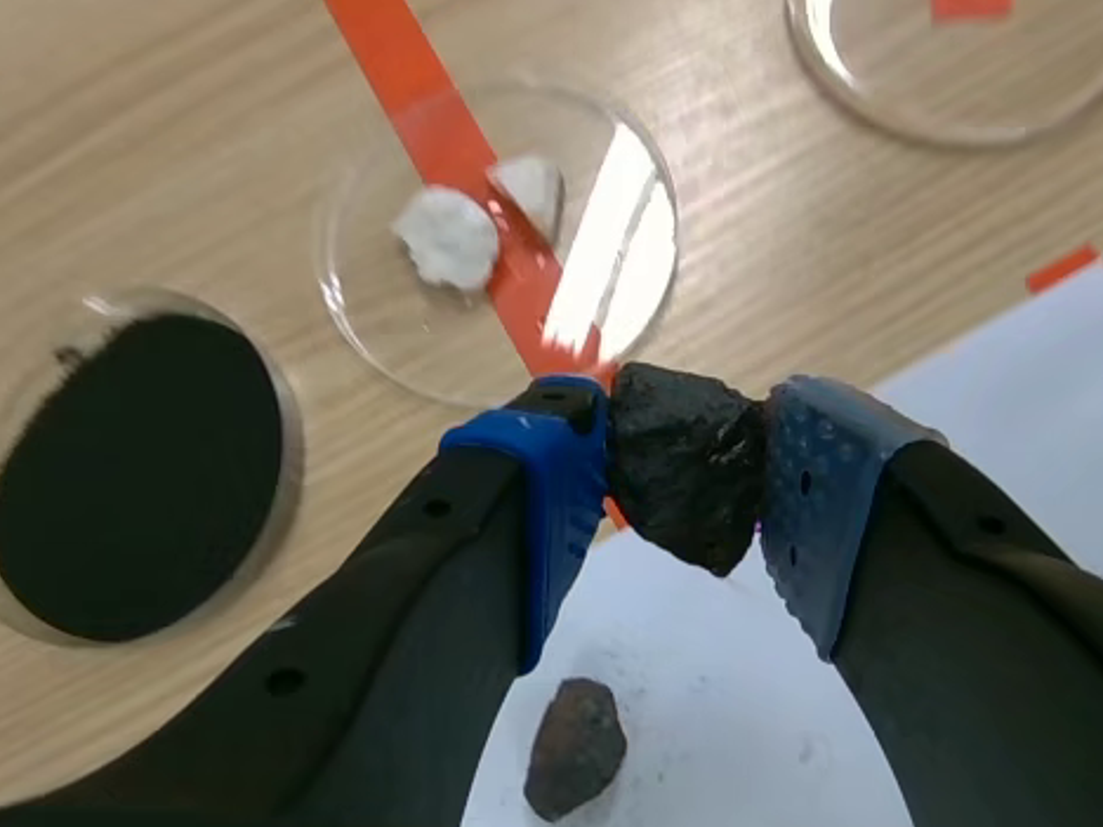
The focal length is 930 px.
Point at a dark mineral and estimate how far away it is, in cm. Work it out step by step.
Location: (684, 437)
Opposite edges: (609, 462), (762, 476)
Apparent size = √((762 − 609)² + (476 − 462)²) = 154 px
Actual size ≈ 2.5 cm
Depth = focal length × actual size ÷ apparent size = 930 × 2.5 ÷ 154 = 15.1 cm
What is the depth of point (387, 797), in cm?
8.2
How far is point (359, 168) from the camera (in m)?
0.246
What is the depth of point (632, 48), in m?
0.248
